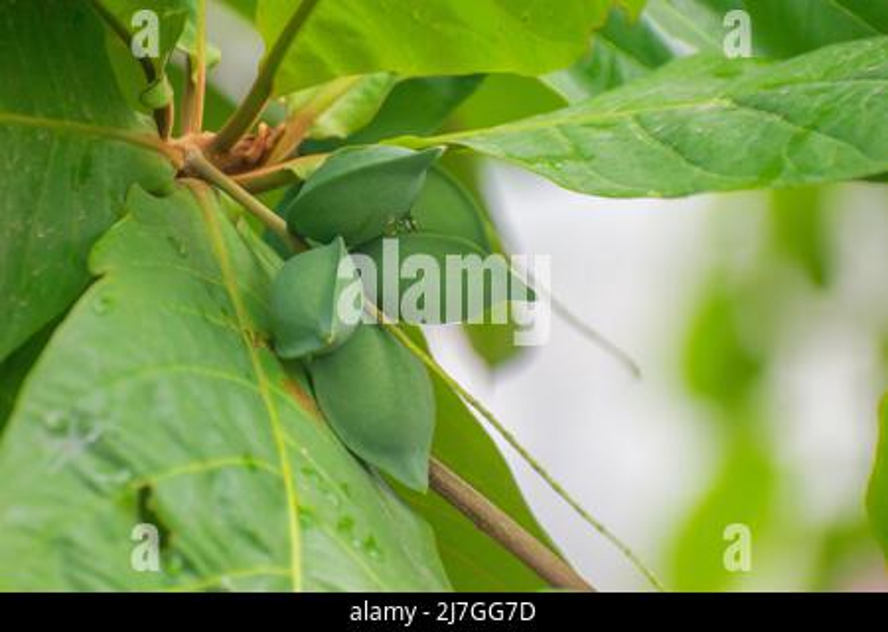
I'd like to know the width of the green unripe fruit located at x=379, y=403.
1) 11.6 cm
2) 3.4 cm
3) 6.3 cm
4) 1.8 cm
2) 3.4 cm

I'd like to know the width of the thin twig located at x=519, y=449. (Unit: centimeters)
0.3 cm

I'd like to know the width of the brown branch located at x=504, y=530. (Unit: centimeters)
0.8 cm

